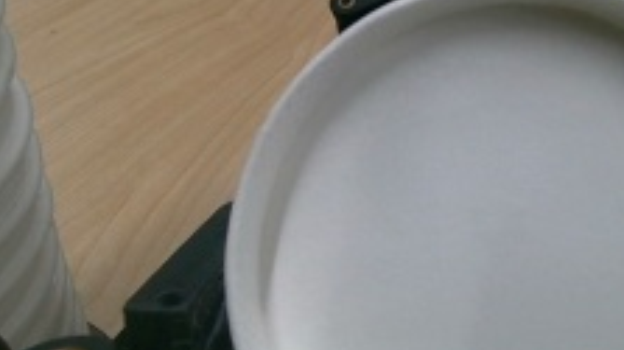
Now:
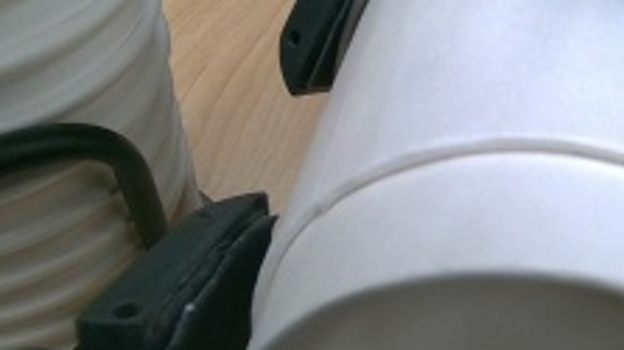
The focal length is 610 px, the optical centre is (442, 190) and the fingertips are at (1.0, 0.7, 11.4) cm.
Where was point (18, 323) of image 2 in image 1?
out of view
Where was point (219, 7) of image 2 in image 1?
[149, 139]
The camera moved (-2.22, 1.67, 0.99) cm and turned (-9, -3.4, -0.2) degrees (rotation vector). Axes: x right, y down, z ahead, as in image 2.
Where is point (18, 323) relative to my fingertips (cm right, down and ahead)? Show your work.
Same point in image 1: out of view, so can't triangulate
Depth by eye: about 13.4 cm
Right of the camera = (x - centre x) * depth / focal length = (18 - 442) * 13.4 / 610 = -9.3 cm
Down from the camera = (y - centre y) * depth / focal length = (323 - 190) * 13.4 / 610 = 2.9 cm
Offset = (right, down, depth) - fingertips = (-9.3, 2.9, 13.4) - (1.0, 0.7, 11.4) = (-10.3, 2.2, 2.0) cm
Between the fingers? no
